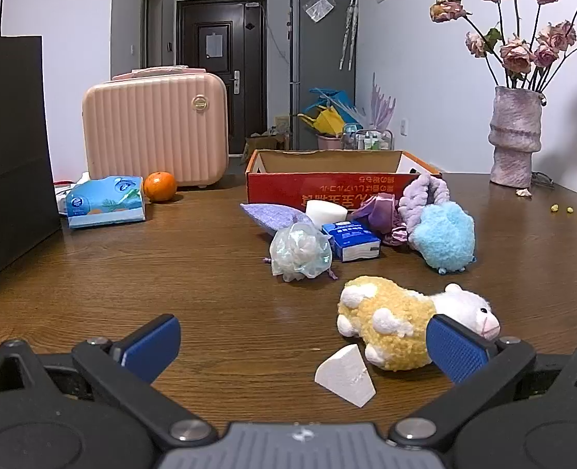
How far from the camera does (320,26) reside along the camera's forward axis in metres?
2.95

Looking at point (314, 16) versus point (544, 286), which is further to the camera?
point (314, 16)

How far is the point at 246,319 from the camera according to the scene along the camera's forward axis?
364 millimetres

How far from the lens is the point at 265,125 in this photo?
196.85 inches

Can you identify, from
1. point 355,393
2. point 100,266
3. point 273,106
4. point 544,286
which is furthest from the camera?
point 273,106

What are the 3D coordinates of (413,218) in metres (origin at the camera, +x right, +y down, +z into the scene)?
(0.156, -0.019, 0.469)

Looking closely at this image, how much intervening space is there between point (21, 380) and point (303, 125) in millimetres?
3340

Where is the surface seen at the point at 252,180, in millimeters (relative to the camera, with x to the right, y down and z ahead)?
(-58, -86, 610)

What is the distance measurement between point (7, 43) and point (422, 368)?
644 mm

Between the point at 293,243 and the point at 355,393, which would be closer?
the point at 355,393

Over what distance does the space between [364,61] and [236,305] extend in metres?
2.92

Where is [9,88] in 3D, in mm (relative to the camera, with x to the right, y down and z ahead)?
(-401, -202, 415)

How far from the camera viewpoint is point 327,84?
3159mm

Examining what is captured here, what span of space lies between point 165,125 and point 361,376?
0.63 metres

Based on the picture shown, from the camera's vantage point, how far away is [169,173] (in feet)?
2.34

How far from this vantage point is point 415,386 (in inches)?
10.67

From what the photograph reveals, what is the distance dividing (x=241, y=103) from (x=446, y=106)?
3708 millimetres

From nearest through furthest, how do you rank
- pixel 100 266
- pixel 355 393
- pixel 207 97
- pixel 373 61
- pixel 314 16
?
pixel 355 393 < pixel 100 266 < pixel 207 97 < pixel 373 61 < pixel 314 16

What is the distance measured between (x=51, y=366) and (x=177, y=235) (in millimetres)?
487

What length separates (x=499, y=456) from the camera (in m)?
0.05

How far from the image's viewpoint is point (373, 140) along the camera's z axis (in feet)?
7.26

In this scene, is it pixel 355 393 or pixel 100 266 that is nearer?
pixel 355 393

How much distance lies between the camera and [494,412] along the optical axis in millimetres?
60
